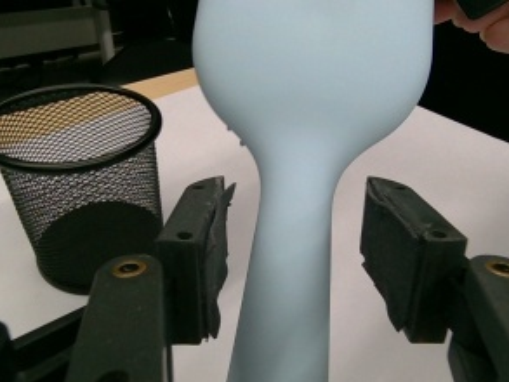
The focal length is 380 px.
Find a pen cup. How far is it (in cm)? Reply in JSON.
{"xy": [65, 136], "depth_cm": 23.0}
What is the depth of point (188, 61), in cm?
107.1
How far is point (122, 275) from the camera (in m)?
0.07
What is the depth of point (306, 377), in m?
0.10
